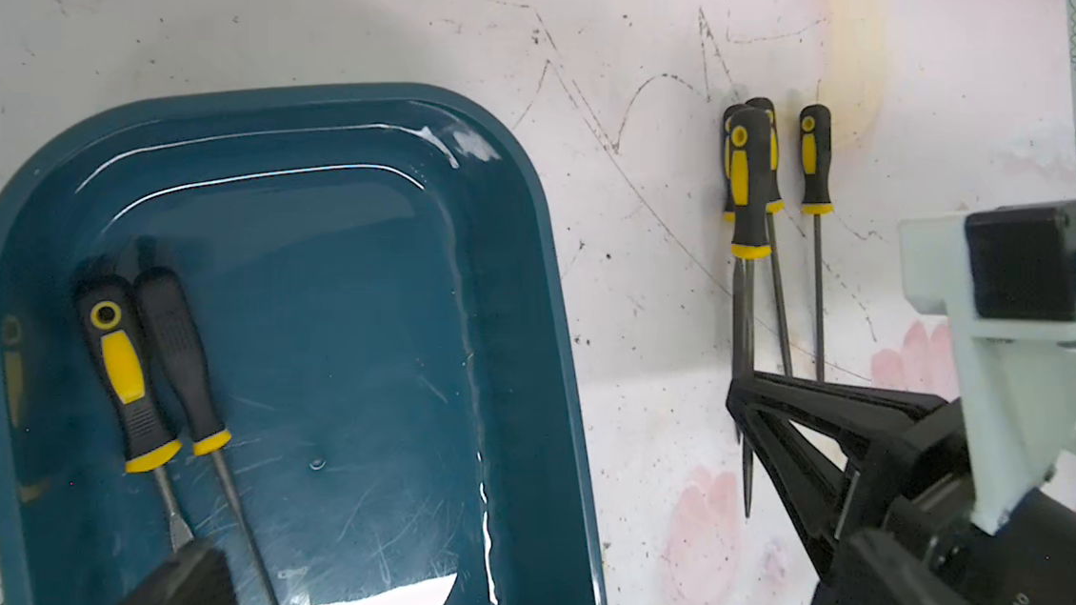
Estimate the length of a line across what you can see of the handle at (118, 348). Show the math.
Physical span ≈ 6.2 cm
Edge pixels: (96, 278), (156, 468)
Span in the image = √((156 - 96)² + (468 - 278)²) = 199 px
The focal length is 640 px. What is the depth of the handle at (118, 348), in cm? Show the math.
Depth = focal length · physical span / span in the image = 640 · 6.2 / 199 = 19.9 cm
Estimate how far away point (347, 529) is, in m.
0.253
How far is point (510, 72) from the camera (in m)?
0.305
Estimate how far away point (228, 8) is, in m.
0.247
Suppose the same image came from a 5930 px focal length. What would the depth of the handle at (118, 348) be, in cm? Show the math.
Depth = focal length · physical span / span in the image = 5930 · 6.2 / 199 = 184.8 cm
